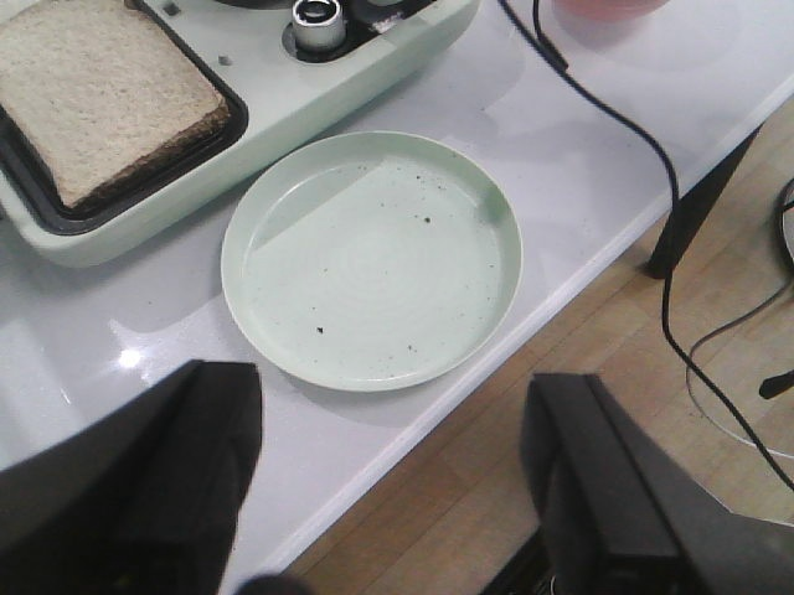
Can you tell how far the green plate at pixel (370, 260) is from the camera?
Approximately 38.9 centimeters

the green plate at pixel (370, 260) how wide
Approximately 18.3 centimeters

